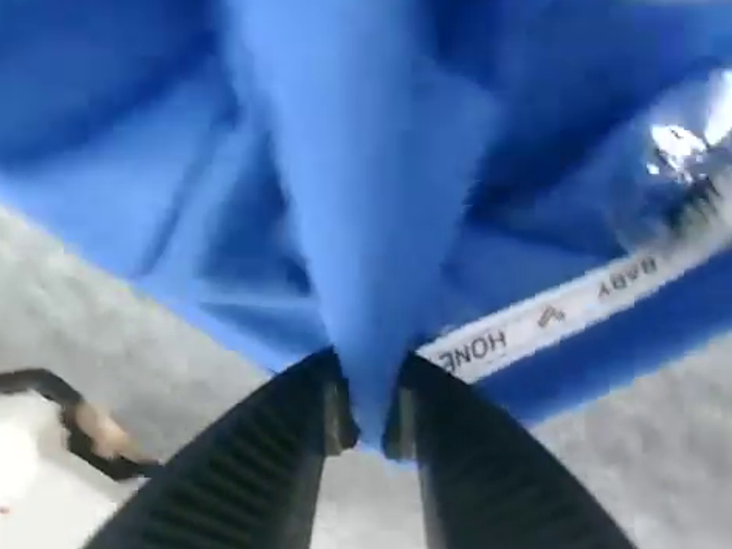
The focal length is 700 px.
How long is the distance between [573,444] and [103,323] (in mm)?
142

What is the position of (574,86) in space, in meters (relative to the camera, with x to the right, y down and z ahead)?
(0.041, -0.037, 0.135)

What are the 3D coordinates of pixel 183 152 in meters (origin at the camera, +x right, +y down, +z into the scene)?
(-0.042, -0.028, 0.165)

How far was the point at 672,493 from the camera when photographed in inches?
7.75

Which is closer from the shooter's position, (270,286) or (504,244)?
(504,244)

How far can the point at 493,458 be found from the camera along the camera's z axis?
0.104 metres

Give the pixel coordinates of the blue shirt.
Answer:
(365, 146)

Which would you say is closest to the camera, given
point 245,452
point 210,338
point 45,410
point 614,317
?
point 245,452

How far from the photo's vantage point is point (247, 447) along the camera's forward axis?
10.6 cm

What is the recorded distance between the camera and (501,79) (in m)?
0.136

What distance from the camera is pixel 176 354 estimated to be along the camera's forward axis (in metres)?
0.217

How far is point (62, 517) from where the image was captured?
0.237 meters

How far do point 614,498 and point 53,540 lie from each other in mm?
175

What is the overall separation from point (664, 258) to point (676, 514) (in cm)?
9.3

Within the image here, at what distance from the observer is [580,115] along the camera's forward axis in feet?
0.456

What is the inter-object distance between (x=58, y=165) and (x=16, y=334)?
0.275 feet

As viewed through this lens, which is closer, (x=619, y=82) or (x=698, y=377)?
(x=619, y=82)

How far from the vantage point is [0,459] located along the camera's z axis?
247 mm
